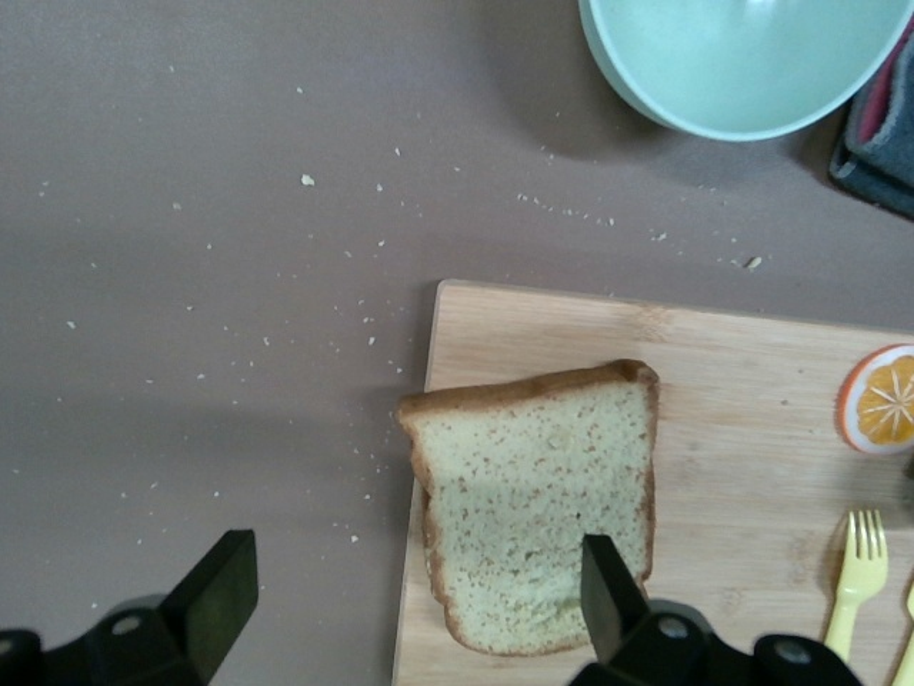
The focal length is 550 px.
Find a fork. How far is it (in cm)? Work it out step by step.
Pixel: (853, 572)
Edge pixels: (838, 582), (880, 590)
Size in pixels = sqrt((880 - 838)**2 + (590 - 582)**2) = 43 px
Real size ~ 2.4 cm
Depth = focal length * real size / size in pixels = 550 * 2.4 / 43 = 30.7 cm
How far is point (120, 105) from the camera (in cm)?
22.2
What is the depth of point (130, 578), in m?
0.28
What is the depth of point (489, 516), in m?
0.25
